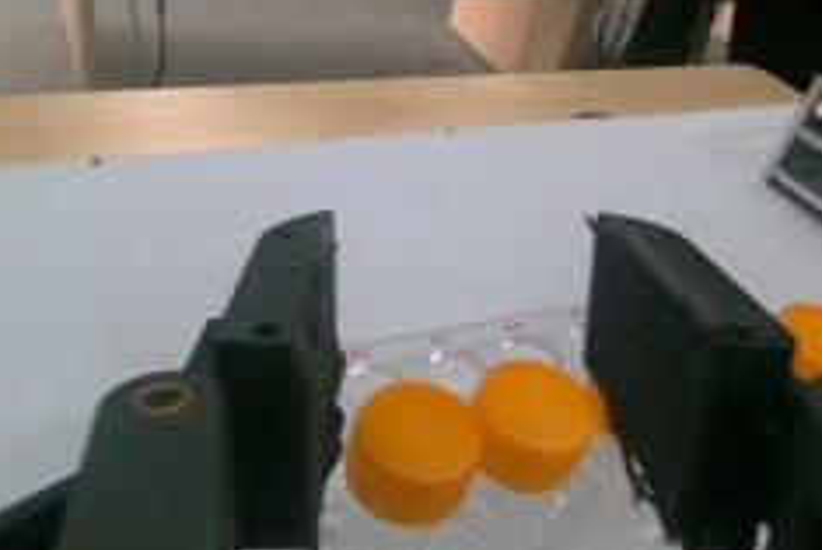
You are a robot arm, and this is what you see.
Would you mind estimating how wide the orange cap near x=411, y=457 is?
1.9 centimeters

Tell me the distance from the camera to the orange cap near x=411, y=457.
11.5 centimeters

